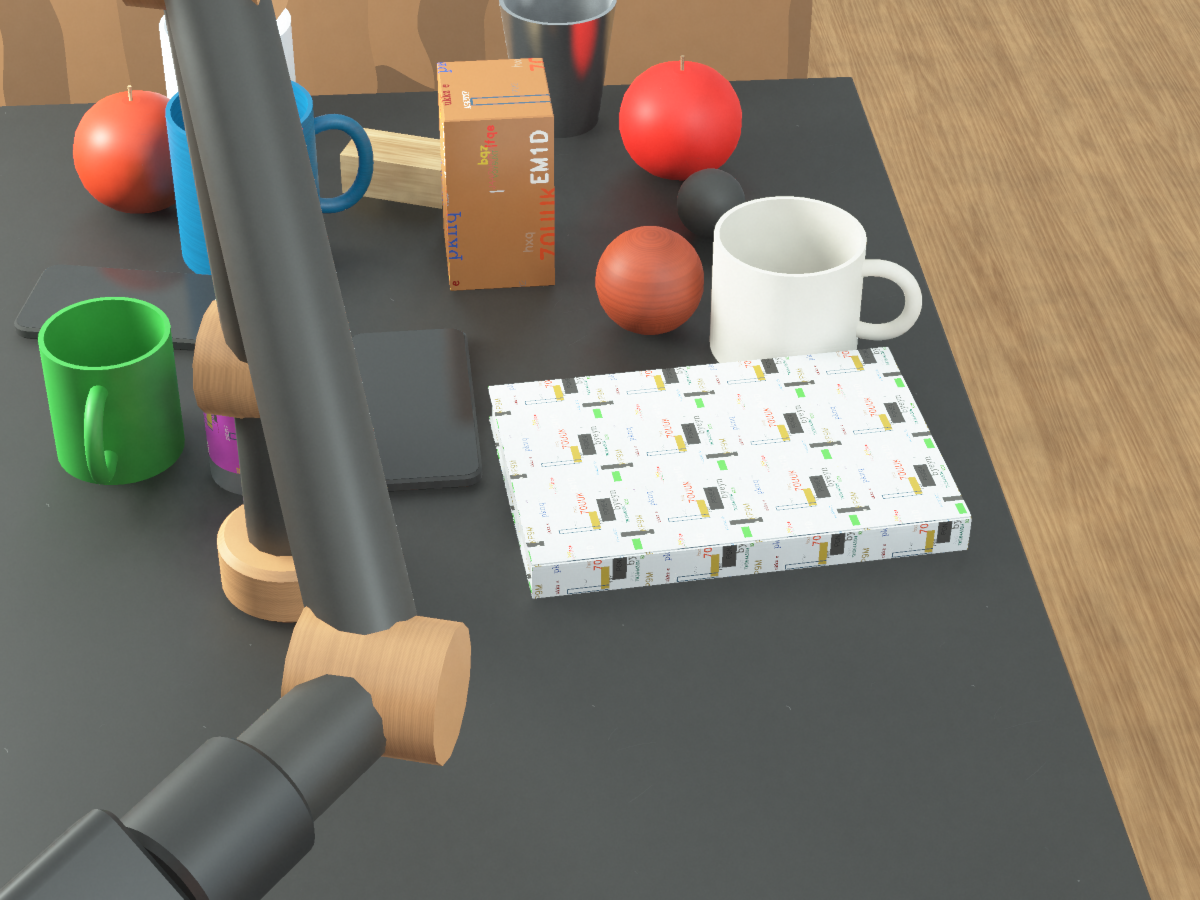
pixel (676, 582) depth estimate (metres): 1.24
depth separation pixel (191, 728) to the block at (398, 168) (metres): 0.39
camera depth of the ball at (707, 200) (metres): 1.49
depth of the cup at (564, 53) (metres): 1.57
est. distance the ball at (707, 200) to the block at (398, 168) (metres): 0.21
